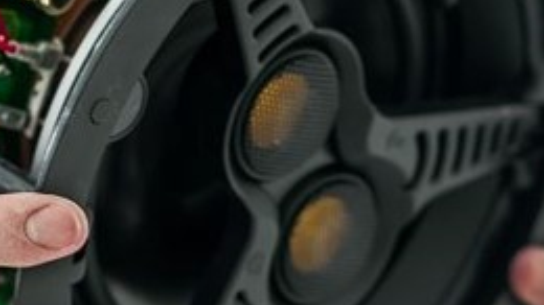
From the image, the width of the speaker spokes at 452,147 is estimated at 1.0 inches.
